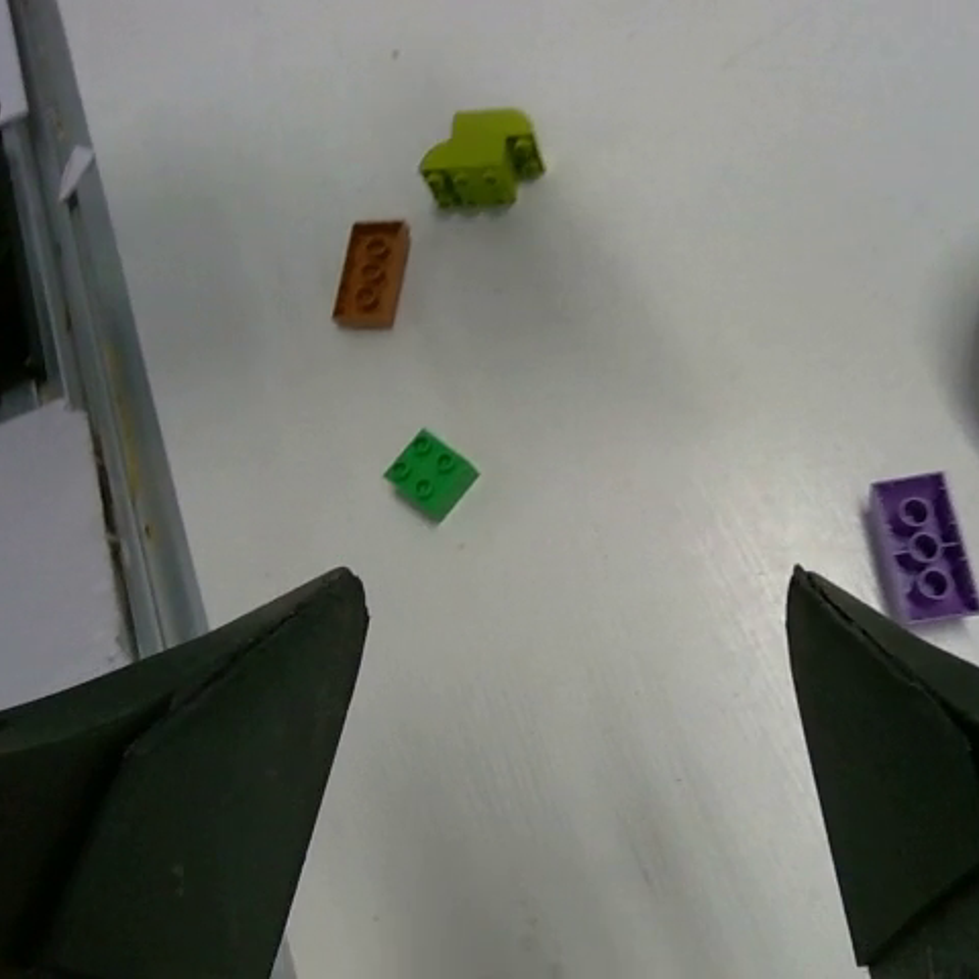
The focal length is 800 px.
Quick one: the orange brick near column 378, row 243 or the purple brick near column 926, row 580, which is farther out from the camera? orange brick
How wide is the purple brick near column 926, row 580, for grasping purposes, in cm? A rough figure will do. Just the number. 4
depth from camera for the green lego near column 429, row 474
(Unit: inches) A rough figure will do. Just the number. 15
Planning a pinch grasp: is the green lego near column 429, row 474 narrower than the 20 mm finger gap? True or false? False
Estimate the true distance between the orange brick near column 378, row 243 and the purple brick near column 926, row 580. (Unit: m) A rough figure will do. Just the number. 0.34
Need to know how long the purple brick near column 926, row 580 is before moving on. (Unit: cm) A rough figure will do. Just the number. 6
